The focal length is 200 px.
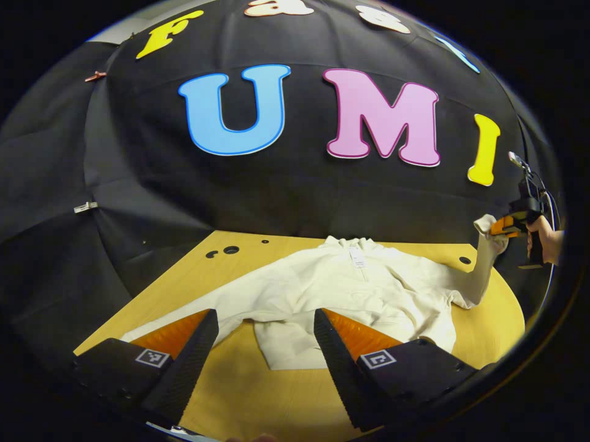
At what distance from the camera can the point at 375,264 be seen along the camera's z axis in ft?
1.716

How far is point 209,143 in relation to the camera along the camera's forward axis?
50.9 cm

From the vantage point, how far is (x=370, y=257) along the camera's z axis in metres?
0.559

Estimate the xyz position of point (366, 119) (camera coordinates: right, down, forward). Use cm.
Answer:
(19.5, -29.7, 42.6)

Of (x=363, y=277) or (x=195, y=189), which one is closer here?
(x=363, y=277)

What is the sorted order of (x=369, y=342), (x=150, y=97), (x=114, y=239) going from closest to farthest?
(x=369, y=342), (x=150, y=97), (x=114, y=239)

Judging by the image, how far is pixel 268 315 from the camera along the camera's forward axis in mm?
329

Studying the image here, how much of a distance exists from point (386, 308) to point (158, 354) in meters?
0.425

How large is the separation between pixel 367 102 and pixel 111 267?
106.0 centimetres

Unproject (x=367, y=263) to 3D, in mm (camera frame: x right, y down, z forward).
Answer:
(213, 137, 529)

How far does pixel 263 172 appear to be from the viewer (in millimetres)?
563

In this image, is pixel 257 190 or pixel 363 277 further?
pixel 257 190

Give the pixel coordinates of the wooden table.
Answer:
[257,393]

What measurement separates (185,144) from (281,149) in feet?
1.044

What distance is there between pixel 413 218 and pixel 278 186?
461mm

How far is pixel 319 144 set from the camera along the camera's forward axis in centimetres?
49.2

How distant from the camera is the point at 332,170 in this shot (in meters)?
0.531

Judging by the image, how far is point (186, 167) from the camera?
1.878 ft
